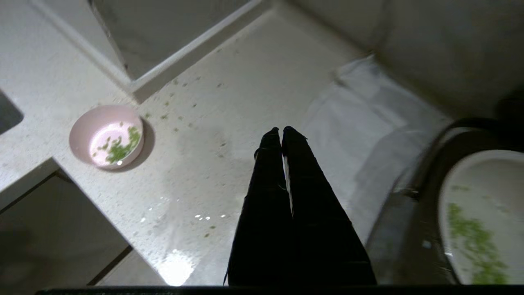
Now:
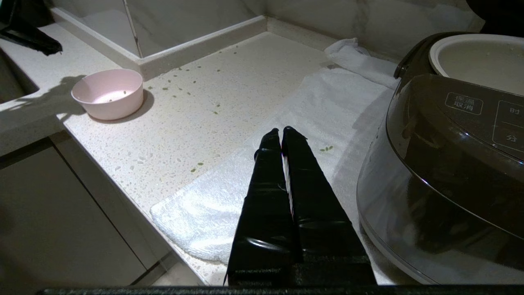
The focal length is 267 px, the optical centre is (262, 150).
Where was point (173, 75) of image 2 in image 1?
[170, 93]
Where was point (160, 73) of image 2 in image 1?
[155, 91]
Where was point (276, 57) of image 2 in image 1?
[282, 62]
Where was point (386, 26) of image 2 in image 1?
[409, 46]
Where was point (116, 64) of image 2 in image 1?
[102, 72]
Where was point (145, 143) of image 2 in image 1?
[156, 200]
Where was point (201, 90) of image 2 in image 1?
[203, 119]
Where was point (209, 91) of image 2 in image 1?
[212, 121]
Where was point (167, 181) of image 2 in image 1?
[184, 249]
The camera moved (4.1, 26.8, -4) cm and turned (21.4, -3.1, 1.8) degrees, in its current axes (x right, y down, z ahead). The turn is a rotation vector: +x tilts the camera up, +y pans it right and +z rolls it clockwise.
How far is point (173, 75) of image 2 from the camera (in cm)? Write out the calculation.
Match in image 1: (170, 93)
Lens distortion: small
Corrected for the turn = (170, 93) rotated by (-21.4, 3.1, -1.8) degrees = (186, 197)
Parallax in y = 197 - 75 = 122 px
Pixels from centre = 197 - 150 = 47 px
Depth = (focal length * move down - pixels from centre * move ahead) / parallax = (267 * 26.8 - 47 * (-4)) / 122 = (7155.6 - (-188)) / 122 = 7343.6 / 122 = 60.2 cm
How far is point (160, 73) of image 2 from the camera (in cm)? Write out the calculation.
Match in image 1: (155, 91)
Lens distortion: small
Corrected for the turn = (155, 91) rotated by (-21.4, 3.1, -1.8) degrees = (172, 195)
Parallax in y = 195 - 73 = 122 px
Pixels from centre = 195 - 150 = 45 px
Depth = (focal length * move down - pixels from centre * move ahead) / parallax = (267 * 26.8 - 45 * (-4)) / 122 = (7155.6 - (-180)) / 122 = 7335.6 / 122 = 60.1 cm
